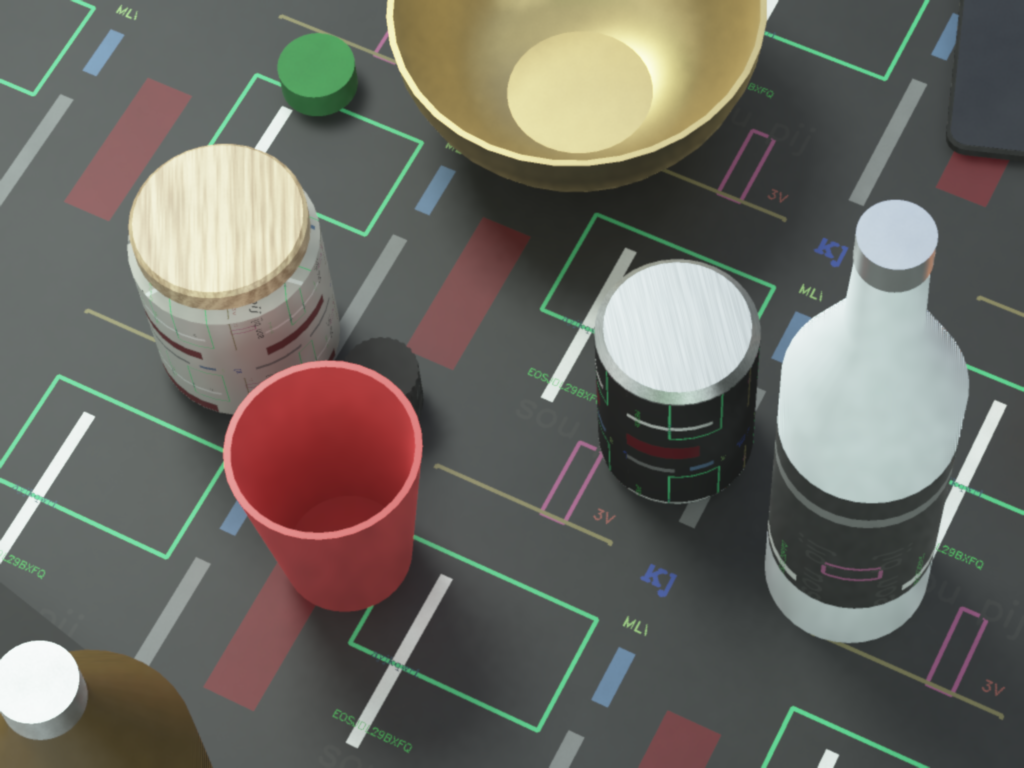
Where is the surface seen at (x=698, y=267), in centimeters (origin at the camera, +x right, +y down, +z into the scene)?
(8.4, -5.2, 122.0)

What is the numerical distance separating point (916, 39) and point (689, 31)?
11.9cm

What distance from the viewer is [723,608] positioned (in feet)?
4.136

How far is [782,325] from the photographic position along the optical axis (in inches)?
52.33

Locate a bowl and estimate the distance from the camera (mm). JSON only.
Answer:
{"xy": [576, 81], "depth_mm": 1397}

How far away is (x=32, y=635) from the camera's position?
1.253 metres

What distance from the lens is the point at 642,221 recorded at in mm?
1361

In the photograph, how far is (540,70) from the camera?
4.597 feet

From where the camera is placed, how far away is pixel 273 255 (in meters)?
1.226

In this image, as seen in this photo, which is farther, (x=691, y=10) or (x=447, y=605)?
(x=691, y=10)

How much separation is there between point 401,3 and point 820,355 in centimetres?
37.3

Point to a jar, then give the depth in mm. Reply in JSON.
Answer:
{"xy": [231, 272], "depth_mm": 1223}

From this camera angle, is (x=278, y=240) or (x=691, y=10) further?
(x=691, y=10)

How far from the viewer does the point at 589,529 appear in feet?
4.208

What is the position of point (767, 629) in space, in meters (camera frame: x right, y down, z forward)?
(0.118, 0.113, 1.255)

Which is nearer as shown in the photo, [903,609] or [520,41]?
[903,609]

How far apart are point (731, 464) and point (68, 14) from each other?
0.444 m

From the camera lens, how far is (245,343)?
1252 millimetres

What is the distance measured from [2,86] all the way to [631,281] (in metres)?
0.392
